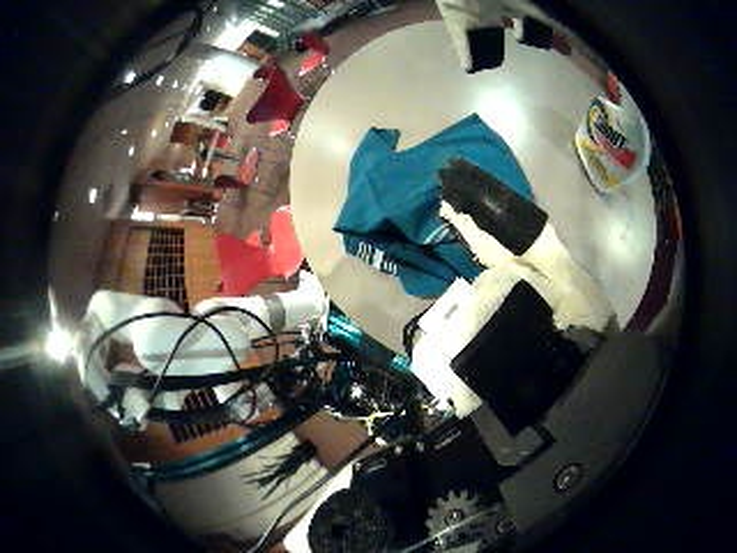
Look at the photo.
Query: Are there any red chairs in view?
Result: Yes, there are.
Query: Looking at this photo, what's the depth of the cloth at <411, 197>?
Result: 17.0 centimeters
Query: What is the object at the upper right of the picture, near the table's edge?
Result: A white container with a colourful label
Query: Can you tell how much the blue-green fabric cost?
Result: I can't tell what the fabric cost from this photo.
